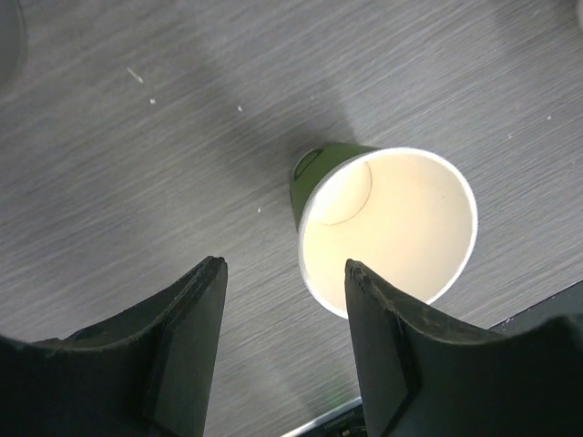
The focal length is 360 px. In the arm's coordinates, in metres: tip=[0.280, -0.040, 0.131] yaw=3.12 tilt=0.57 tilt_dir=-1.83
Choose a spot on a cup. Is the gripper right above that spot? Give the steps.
Cup: pixel (395, 209)
Spot straight below the gripper: (261, 193)
Offset right in the image ≈ 0.082 m
Offset up in the image ≈ -0.001 m
Image right, in the arm's axes = (cos(yaw), sin(yaw)) = (cos(3.12), sin(3.12)) = (-1.000, 0.022)
Image up, in the arm's axes = (-sin(yaw), cos(yaw)) = (-0.022, -1.000)
Move = offset right * image right + offset up * image up = 0.082 * (-1.000, 0.022) + (-0.001) * (-0.022, -1.000) = (-0.082, 0.003) m
Goal = tip + move = (0.280, -0.040) + (-0.082, 0.003) = (0.198, -0.037) m
Length of the move = sqrt((-0.082)^2 + 0.003^2) = 0.082 m
Lined up (within 0.02 m)? 0.082 >= 0.02, so no
